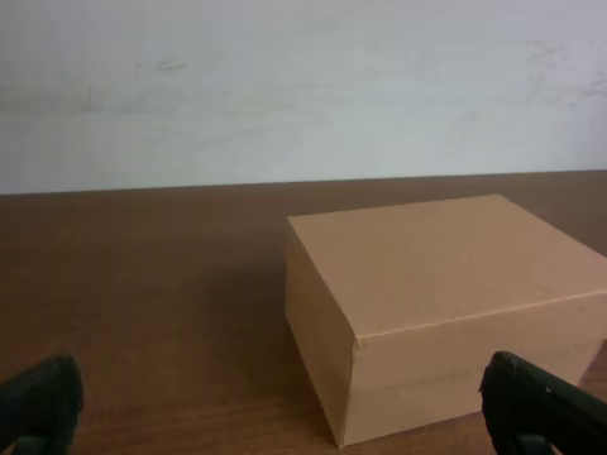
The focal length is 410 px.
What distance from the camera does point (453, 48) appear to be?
58.8 cm

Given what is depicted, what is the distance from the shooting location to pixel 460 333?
22.9 cm

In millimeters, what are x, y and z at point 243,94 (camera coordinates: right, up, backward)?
(-84, 185, -567)

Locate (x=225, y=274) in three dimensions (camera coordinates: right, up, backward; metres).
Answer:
(-0.081, -0.049, -0.424)

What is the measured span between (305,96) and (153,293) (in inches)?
13.70

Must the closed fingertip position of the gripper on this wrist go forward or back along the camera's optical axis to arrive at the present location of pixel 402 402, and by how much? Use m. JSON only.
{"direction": "forward", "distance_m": 0.158}

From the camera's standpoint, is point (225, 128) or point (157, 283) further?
point (225, 128)

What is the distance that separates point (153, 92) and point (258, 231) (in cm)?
24.1

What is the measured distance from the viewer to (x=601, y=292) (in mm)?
249

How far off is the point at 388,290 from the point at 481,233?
10.7 cm

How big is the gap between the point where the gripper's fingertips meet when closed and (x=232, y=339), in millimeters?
262

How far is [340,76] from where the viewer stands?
578 mm

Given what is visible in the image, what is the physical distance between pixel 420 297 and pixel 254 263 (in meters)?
0.240

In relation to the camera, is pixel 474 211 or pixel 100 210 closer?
pixel 474 211

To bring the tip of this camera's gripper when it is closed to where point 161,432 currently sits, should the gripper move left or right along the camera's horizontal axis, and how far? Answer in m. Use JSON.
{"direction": "left", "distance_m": 0.089}

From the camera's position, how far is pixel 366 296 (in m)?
0.236

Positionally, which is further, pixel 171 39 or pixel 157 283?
pixel 171 39

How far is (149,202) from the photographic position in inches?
22.18

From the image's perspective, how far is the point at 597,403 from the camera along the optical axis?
0.070 metres

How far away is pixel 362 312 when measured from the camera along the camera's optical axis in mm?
224

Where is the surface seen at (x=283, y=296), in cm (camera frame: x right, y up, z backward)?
(-1.9, -6.6, -39.7)

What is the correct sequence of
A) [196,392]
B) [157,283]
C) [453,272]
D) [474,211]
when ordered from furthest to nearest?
[157,283] > [474,211] > [196,392] > [453,272]

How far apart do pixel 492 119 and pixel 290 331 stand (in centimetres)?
50.3

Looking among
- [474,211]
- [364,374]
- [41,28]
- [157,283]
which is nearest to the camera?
[364,374]

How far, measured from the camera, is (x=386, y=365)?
0.741 feet

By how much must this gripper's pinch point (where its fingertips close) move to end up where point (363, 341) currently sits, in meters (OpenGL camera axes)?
(0.035, -0.024, -0.114)

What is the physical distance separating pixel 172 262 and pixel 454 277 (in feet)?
0.974
